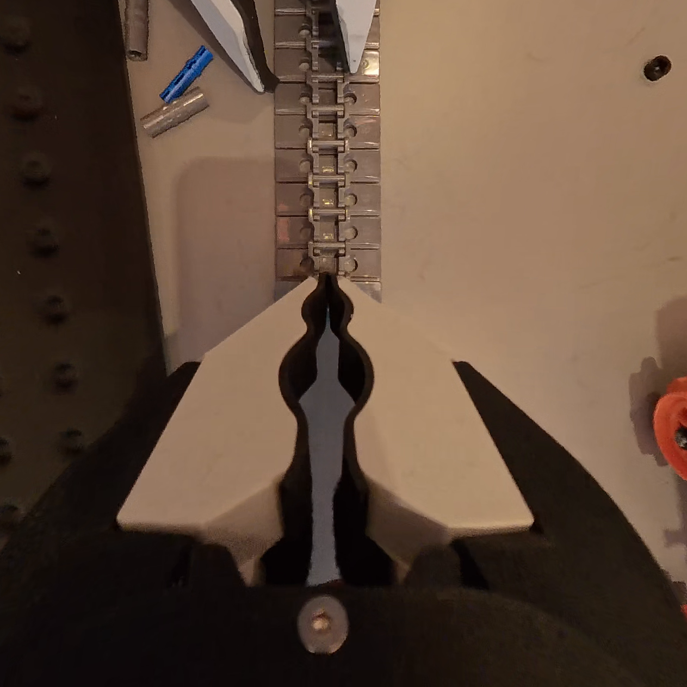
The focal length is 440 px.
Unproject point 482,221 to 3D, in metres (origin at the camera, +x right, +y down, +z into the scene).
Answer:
(0.052, -0.046, 0.164)

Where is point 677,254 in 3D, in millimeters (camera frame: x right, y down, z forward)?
(126, -35, 169)

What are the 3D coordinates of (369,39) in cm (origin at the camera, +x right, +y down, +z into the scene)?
(1.0, -11.2, 15.6)

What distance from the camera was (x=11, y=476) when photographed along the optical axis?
5.49 inches

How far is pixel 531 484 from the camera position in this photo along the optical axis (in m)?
0.07

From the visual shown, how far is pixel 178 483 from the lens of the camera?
0.07m

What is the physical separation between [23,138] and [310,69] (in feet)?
0.32

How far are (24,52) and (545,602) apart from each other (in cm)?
19.2

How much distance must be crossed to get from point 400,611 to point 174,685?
2.5 cm

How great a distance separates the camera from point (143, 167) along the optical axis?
155 millimetres

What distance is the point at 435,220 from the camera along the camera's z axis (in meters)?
0.16

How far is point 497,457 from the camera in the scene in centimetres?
7.6

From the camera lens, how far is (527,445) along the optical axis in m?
0.08

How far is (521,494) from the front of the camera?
2.77 inches

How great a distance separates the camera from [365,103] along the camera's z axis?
15.8 cm
